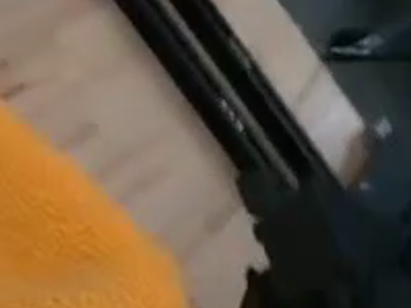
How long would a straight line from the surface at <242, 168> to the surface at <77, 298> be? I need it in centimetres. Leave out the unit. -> 45.0
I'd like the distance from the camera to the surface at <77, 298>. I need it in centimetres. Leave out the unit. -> 8.3
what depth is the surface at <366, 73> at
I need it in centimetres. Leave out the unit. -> 191.7
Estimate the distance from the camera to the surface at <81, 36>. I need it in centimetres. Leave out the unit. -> 48.1
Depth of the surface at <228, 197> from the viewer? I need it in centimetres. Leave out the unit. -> 51.4
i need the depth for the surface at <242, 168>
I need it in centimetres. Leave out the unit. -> 53.1
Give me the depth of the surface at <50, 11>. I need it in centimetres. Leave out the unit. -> 47.1
